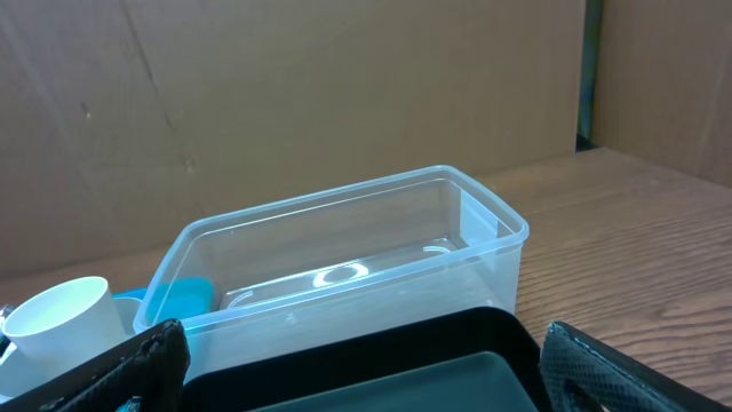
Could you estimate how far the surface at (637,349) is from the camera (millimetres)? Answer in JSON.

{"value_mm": 290}

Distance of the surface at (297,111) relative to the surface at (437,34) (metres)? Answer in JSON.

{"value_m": 0.238}

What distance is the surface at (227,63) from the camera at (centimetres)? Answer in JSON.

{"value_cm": 51.9}

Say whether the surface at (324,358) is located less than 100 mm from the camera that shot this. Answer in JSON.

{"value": false}

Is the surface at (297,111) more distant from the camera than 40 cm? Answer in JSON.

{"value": true}

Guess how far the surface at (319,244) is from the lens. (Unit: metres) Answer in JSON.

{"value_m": 0.453}

